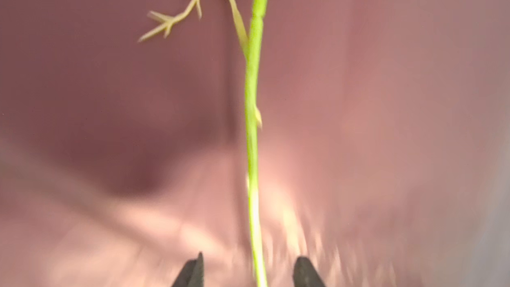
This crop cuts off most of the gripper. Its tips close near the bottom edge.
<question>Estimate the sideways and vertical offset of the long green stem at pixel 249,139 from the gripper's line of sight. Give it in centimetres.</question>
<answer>0.6 right, then 2.3 up</answer>
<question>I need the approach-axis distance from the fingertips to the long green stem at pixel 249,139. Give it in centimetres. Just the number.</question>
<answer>4.9</answer>
